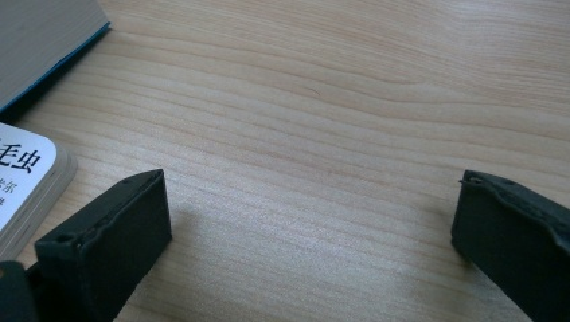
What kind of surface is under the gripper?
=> It's a light wood-grain surface, like a tabletop.
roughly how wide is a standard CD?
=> A standard CD is about 12 cm across.
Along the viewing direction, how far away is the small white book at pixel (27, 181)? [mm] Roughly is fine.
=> Somewhere near 92 mm.
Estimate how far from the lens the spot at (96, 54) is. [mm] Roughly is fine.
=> 132 mm from the camera.
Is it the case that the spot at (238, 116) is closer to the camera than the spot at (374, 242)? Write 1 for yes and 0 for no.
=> 0
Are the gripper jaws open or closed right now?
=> open
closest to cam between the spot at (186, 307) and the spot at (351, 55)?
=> The spot at (186, 307), it seems.
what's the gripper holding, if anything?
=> nothing
